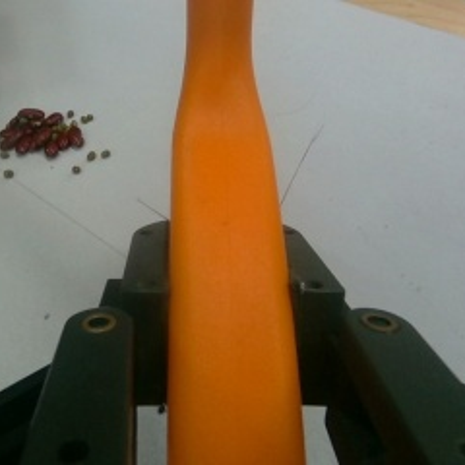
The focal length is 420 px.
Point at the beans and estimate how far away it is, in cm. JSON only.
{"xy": [41, 132], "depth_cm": 26.1}
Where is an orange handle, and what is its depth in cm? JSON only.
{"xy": [231, 223], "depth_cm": 8.8}
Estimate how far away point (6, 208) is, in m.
0.237
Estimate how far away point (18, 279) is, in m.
0.210
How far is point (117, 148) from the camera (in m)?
0.260
